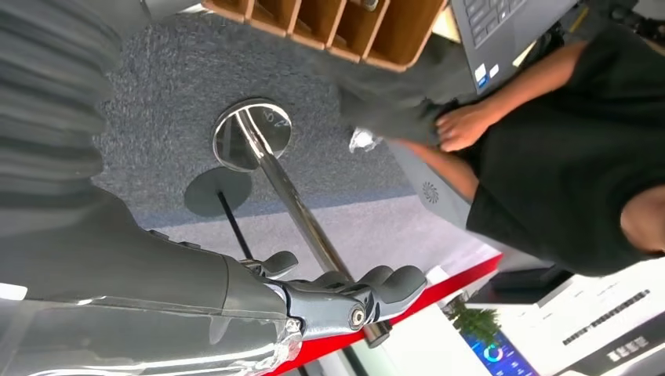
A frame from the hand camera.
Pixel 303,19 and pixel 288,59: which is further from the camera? pixel 288,59
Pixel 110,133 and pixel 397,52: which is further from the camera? pixel 110,133
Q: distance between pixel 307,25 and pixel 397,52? 0.065 m
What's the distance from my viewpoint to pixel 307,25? 0.228 m
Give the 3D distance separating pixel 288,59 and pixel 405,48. 1.032 m
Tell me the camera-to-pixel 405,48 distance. 0.227 m
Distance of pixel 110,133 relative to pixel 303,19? 1.079 m
